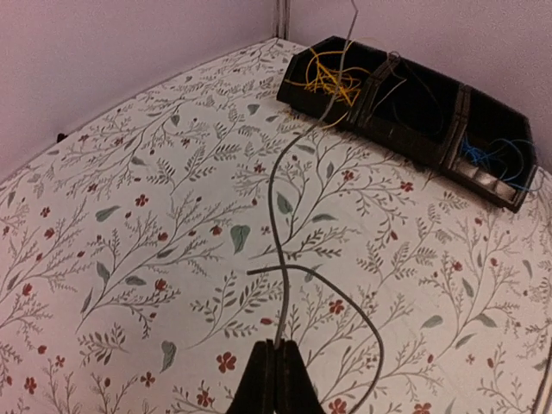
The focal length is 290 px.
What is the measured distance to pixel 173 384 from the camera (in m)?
0.19

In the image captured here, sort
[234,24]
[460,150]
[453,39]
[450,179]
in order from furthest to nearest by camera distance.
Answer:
1. [234,24]
2. [453,39]
3. [450,179]
4. [460,150]

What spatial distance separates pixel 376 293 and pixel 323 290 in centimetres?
4.9

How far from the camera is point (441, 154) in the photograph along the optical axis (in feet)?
1.04

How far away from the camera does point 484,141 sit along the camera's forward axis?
0.40 meters

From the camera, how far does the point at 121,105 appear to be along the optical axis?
1.402 ft

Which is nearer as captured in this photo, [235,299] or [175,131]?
[235,299]

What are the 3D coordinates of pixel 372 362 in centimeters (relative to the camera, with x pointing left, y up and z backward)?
(-8.0, -12.9, -20.6)

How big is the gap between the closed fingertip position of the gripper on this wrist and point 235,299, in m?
0.15

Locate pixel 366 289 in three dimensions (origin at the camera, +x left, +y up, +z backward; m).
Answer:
(-0.083, -0.077, -0.247)

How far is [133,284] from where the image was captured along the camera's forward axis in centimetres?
24.4

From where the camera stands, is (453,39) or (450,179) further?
(453,39)

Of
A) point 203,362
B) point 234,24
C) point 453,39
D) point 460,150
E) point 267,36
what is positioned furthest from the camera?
point 267,36

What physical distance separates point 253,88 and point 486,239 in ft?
1.31

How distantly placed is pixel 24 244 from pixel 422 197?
1.558 ft

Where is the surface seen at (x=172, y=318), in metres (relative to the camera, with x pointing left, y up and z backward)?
(0.086, -0.098, -0.226)

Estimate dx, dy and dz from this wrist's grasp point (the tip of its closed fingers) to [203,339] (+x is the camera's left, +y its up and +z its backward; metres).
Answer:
(0.058, -0.059, -0.124)

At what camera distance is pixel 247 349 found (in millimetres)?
214

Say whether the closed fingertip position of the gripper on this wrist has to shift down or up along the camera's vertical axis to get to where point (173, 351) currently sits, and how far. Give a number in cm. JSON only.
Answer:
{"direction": "down", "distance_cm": 6.8}

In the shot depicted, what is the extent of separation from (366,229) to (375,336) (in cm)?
10.9

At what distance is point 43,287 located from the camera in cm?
23.1

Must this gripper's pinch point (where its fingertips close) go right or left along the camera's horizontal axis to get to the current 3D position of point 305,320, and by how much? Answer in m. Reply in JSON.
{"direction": "right", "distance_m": 0.026}

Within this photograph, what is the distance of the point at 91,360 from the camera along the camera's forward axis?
0.20 m

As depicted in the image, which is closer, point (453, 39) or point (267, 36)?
point (453, 39)

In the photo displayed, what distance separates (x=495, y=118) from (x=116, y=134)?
23.07 inches

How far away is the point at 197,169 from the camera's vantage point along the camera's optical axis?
33.4 centimetres

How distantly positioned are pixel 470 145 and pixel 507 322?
275 mm
